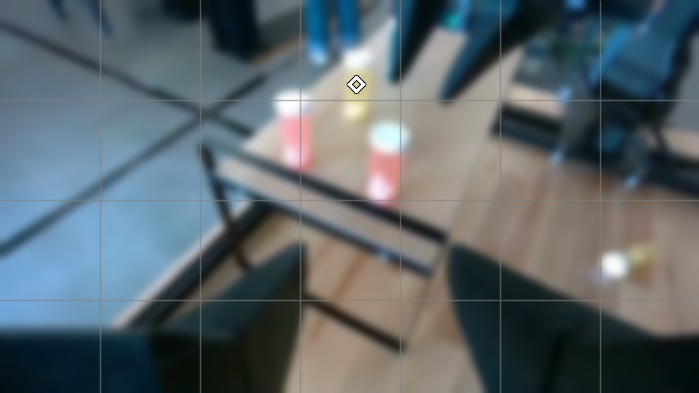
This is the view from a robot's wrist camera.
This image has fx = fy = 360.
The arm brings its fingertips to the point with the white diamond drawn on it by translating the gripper 6 mm to the left, 43 mm up and 254 mm forward.
